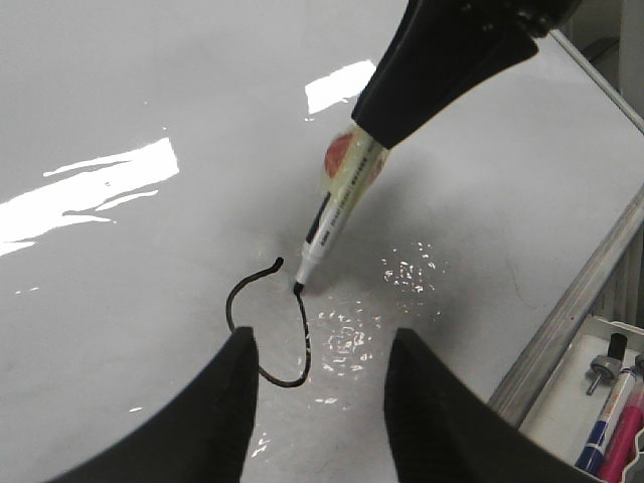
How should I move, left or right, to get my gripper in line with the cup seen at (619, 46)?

Not found.

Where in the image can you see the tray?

(564, 417)

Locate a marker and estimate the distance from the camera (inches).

(337, 211), 9.6 inches

